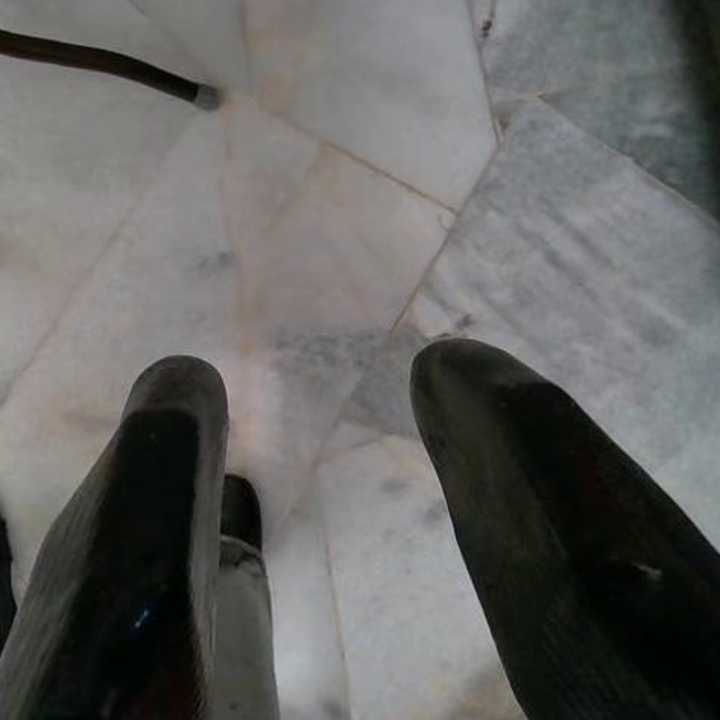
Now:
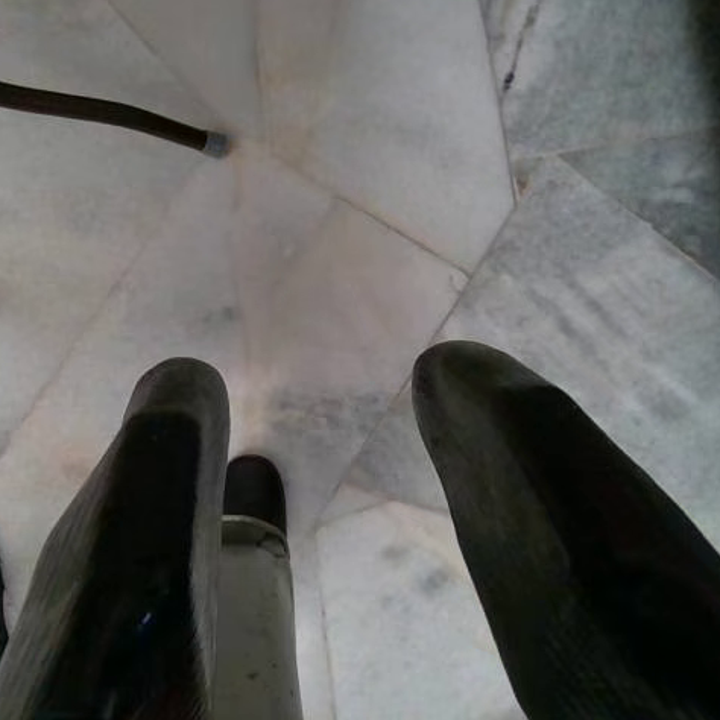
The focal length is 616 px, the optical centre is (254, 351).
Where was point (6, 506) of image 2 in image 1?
[9, 454]
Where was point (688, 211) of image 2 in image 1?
[667, 145]
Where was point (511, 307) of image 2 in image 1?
[499, 243]
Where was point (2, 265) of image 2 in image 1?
[1, 220]
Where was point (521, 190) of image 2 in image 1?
[504, 131]
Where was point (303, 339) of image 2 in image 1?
[297, 280]
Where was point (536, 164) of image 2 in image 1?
[517, 106]
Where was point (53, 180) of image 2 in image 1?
[50, 137]
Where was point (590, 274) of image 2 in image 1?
[575, 208]
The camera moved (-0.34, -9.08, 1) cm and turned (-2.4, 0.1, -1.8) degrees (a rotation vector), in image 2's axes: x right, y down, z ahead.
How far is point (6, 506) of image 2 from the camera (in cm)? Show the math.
Match in image 1: (9, 454)
Lens distortion: small
Corrected for the turn = (9, 454) rotated by (2.4, -0.1, 1.8) degrees = (6, 420)
Parallax in y = 420 − 506 = -86 px
Pixels from centre = 420 − 351 = 69 px
Depth = (focal length × move down − pixels from centre × move ahead) ÷ parallax = (616 × (-9.08) − 69 × 1) ÷ (-86) = (-5593.28 − 69) ÷ (-86) = -5662.28 ÷ (-86) = 65.8 cm
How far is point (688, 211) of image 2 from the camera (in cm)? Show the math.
Match in image 1: (667, 145)
Lens distortion: small
Corrected for the turn = (667, 145) rotated by (2.4, -0.1, 1.8) degrees = (678, 129)
Parallax in y = 129 − 211 = -82 px
Pixels from centre = 129 − 351 = -222 px
Depth = (focal length × move down − pixels from centre × move ahead) ÷ parallax = (616 × (-9.08) − (-222) × 1) ÷ (-82) = (-5593.28 − (-222)) ÷ (-82) = -5371.28 ÷ (-82) = 65.5 cm
